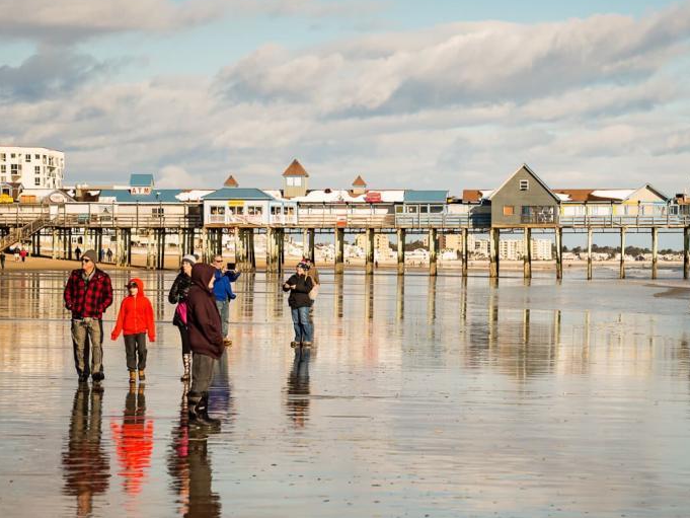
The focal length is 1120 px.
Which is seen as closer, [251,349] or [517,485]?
[517,485]

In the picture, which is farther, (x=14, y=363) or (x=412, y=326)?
(x=412, y=326)

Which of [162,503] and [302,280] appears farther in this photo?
[302,280]

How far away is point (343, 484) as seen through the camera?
988 cm

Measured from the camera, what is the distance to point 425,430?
1285cm

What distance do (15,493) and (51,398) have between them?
592cm

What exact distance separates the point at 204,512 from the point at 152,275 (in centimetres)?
7258

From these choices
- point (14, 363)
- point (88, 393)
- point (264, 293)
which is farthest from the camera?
point (264, 293)

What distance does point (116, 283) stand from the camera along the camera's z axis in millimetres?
65477

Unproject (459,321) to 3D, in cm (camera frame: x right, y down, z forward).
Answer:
(338, 186, 3283)

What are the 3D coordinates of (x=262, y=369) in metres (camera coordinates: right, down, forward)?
(-1.39, 1.88, 19.27)

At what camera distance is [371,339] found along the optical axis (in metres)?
26.1

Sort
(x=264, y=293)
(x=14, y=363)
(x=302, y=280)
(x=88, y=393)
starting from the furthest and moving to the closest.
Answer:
(x=264, y=293)
(x=302, y=280)
(x=14, y=363)
(x=88, y=393)

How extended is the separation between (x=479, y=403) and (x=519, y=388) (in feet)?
6.60

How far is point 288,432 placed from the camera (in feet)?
41.6

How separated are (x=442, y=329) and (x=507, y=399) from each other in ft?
44.9

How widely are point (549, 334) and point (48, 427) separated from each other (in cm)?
1769

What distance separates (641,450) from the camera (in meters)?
11.6

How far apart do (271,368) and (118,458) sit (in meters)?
8.45

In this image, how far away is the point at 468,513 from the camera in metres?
8.79

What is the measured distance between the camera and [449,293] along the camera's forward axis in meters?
55.8

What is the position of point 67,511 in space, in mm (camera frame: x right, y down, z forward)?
(-2107, 1925, 8785)

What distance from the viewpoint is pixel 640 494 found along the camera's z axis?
9.48 metres
